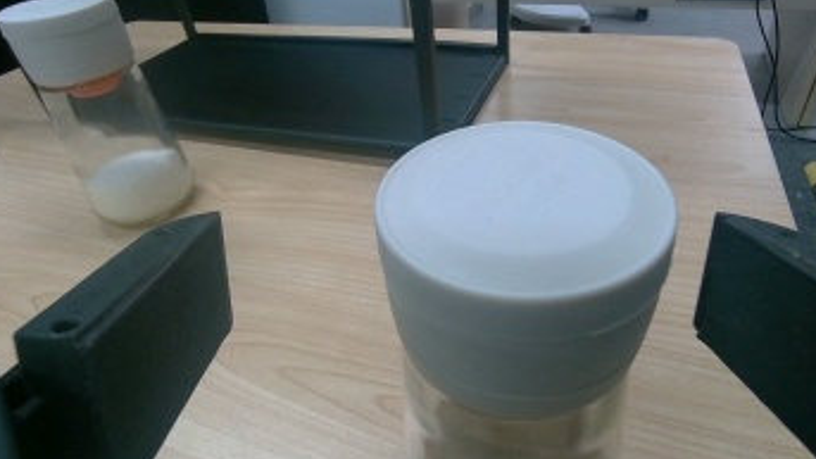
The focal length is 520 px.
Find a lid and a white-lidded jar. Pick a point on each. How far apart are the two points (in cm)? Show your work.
Lid: pixel (65, 29), depth ~ 27.9 cm
White-lidded jar: pixel (526, 208), depth ~ 10.0 cm
Gap in the image plane ~ 23.1 cm
Depth gap = 27.9 - 10.0 = 17.9 cm
Straight-line distance = sqrt(gap in the image plane**2 + depth gap**2) = sqrt(23.1**2 + 17.9**2) = 29.2 cm
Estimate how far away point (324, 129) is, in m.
0.422
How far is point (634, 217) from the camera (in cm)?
9.7
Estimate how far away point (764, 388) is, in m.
0.080
